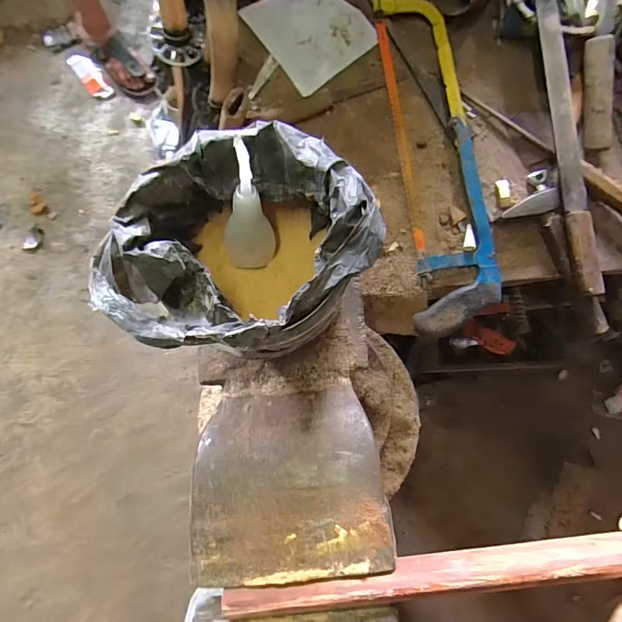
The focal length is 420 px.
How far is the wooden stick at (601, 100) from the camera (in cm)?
51.9
